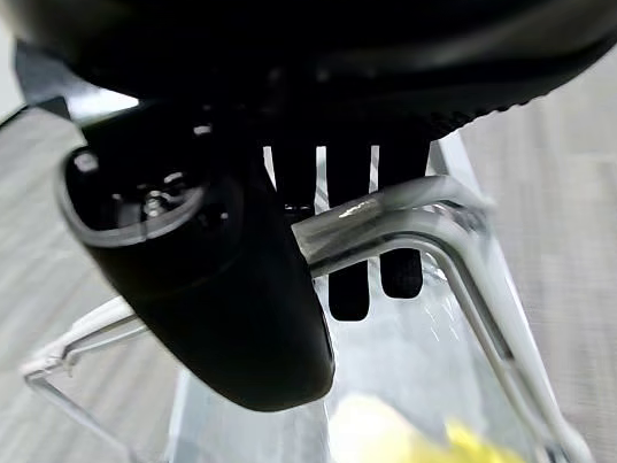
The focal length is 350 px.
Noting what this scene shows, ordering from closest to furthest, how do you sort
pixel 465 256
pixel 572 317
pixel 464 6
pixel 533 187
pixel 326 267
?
pixel 464 6, pixel 326 267, pixel 465 256, pixel 572 317, pixel 533 187

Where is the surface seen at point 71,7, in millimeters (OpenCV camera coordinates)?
(-31, -29, 48)

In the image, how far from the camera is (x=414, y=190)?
0.094m

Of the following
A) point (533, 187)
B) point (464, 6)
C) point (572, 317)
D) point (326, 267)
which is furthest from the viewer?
point (533, 187)

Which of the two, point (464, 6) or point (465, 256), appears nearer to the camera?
point (464, 6)

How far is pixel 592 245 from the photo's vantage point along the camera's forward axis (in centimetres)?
75.8

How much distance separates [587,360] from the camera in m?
0.594

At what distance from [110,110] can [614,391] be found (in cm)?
78.6

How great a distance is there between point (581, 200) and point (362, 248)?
1.020m

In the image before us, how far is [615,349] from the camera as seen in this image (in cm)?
59.4

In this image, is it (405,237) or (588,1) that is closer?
(588,1)

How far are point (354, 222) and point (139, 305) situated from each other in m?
0.053

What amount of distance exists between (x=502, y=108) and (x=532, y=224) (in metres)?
0.941

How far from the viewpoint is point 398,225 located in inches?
3.66

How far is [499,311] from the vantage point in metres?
0.165

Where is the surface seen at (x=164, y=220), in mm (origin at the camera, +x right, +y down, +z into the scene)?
(-22, -2, 55)

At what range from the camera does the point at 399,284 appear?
0.113 m

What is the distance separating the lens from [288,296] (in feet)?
0.227

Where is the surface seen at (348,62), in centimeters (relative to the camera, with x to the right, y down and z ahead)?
(0.6, -2.5, 5.2)

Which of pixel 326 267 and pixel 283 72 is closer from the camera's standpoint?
pixel 283 72

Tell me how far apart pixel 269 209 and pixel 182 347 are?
0.032 meters

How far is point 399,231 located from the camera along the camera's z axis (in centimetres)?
9.4
